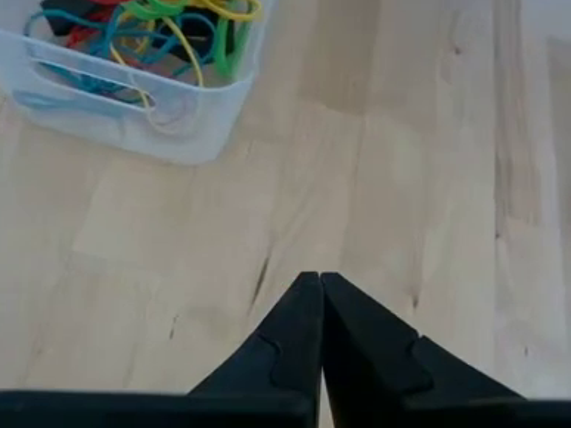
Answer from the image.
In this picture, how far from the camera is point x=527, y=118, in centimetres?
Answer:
35.2 centimetres.
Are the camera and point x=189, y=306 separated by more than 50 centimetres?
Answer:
Nope.
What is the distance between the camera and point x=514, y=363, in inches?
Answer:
10.7 inches.
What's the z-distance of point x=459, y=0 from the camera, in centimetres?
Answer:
38.7 centimetres.
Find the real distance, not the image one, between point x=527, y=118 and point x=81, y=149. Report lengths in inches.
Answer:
12.0 inches.
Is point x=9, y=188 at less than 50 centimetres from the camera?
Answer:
Yep.
